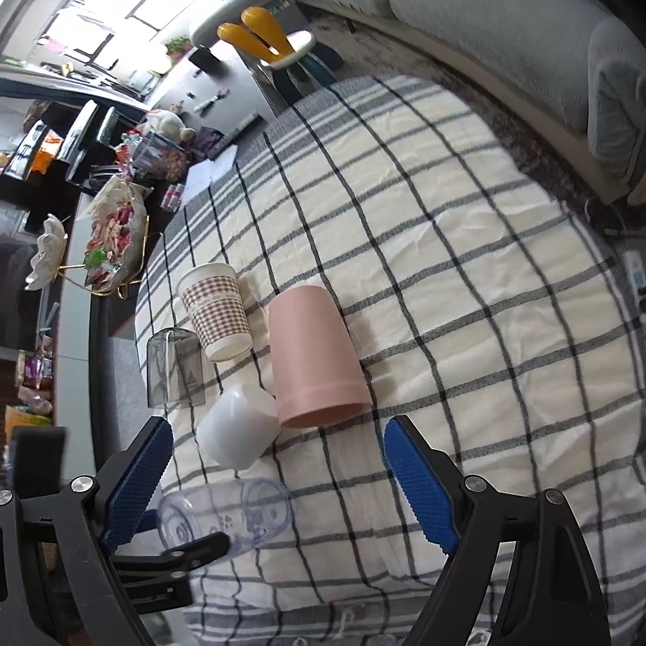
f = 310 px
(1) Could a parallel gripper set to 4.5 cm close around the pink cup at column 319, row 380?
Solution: No
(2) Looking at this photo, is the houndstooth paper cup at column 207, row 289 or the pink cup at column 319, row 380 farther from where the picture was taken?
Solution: The houndstooth paper cup
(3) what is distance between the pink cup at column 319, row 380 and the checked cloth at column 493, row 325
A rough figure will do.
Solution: Around 14 cm
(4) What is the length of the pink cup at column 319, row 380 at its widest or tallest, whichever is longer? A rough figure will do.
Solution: Around 12 cm
